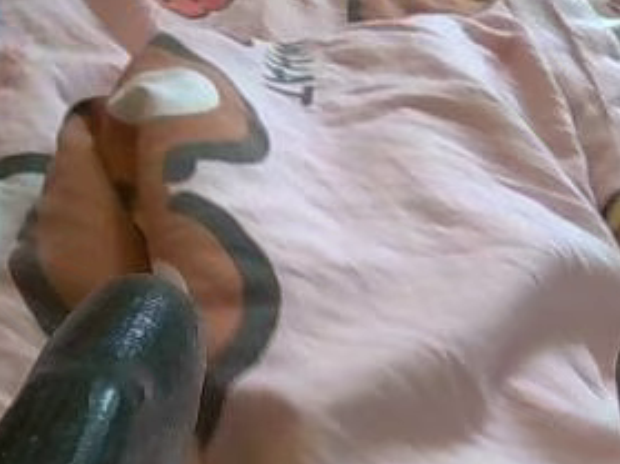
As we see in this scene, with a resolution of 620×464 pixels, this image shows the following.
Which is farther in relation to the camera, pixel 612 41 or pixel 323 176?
pixel 612 41

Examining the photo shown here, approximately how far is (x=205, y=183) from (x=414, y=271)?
0.07 metres

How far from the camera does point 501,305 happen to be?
0.28m

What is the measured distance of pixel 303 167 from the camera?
0.32 meters

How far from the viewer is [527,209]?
12.81 inches

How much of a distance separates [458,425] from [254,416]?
57mm

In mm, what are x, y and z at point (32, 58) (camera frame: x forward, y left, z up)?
(407, 124, 76)

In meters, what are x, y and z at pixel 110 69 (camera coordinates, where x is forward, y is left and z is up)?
(0.417, 0.092, 0.073)

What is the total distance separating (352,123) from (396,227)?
75 mm

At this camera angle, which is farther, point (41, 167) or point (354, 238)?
point (41, 167)

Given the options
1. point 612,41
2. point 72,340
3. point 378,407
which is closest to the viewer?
point 72,340

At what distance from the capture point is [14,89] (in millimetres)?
381

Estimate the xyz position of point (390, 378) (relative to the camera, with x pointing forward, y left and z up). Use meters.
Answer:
(0.235, -0.021, -0.039)

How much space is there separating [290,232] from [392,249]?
0.112 feet

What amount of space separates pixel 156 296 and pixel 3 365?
0.18 meters

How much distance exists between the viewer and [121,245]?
0.28 m

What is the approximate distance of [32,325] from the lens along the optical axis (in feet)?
0.90

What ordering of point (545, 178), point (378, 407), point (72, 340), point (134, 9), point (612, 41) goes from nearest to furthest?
point (72, 340) → point (378, 407) → point (545, 178) → point (612, 41) → point (134, 9)

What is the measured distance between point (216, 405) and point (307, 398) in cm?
2.5

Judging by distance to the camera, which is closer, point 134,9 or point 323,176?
point 323,176

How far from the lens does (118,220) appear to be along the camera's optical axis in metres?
0.29

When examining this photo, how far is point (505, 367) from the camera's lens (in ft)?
0.86

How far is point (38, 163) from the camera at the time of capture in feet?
1.16
